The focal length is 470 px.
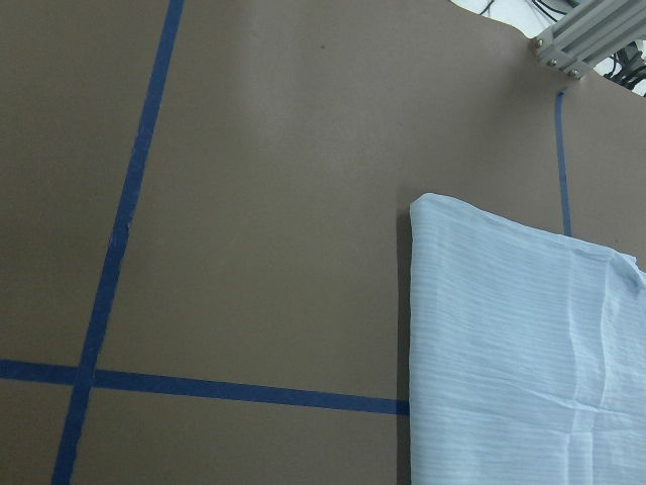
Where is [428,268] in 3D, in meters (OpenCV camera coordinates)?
(0.086, 0.019, 0.383)

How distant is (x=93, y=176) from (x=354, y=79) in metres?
0.227

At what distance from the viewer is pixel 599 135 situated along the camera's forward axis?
529 millimetres

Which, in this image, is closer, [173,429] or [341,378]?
[173,429]

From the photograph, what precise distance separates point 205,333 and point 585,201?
0.409 metres

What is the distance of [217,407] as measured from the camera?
0.289 metres

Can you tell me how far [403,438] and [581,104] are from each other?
42.8cm

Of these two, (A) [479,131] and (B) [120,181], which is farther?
(A) [479,131]

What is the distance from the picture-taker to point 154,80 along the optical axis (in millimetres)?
330

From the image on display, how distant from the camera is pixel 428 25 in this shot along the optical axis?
461 millimetres

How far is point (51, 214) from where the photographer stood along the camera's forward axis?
0.280 m

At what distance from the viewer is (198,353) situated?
0.961 ft

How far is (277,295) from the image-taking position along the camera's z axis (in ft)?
1.062

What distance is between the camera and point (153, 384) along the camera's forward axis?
27.8 centimetres

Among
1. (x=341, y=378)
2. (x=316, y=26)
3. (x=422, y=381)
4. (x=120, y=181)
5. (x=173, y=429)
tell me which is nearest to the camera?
(x=173, y=429)

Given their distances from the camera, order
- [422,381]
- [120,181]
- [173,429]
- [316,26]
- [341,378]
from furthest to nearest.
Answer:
[316,26]
[422,381]
[341,378]
[120,181]
[173,429]

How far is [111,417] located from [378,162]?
0.267 meters

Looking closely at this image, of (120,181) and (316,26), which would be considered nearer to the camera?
(120,181)

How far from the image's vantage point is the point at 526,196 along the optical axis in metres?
0.454

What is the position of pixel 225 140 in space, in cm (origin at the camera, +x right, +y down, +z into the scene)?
(-7.1, -7.5, 34.0)

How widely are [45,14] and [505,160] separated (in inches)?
15.55

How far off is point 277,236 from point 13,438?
191 millimetres

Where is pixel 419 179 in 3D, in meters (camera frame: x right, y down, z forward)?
(0.083, -0.057, 0.405)
